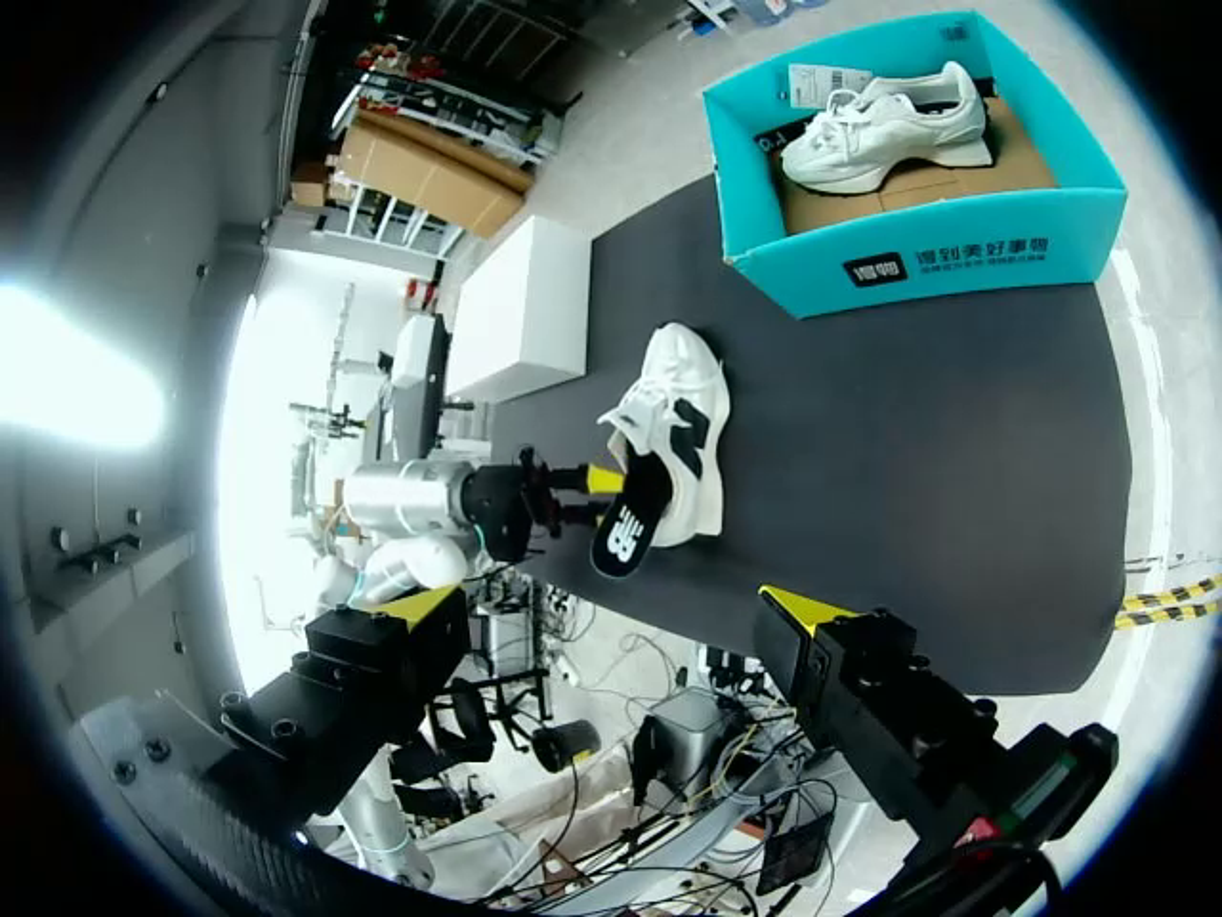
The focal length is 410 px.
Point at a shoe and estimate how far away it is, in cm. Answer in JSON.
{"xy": [673, 415], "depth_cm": 46.4}
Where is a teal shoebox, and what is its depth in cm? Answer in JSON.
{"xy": [821, 276], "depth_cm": 31.8}
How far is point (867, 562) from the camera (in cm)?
34.6
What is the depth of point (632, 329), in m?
0.646
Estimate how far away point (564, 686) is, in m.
1.957
